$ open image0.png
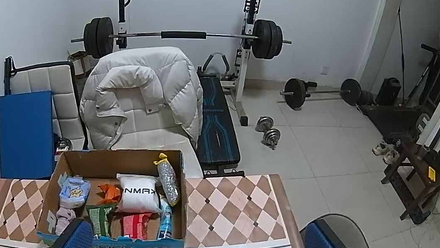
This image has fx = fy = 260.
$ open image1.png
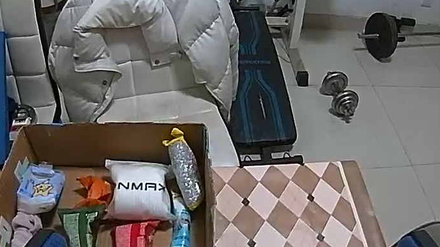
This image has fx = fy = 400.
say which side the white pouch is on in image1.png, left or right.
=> left
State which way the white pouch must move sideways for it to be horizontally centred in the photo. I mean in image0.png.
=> right
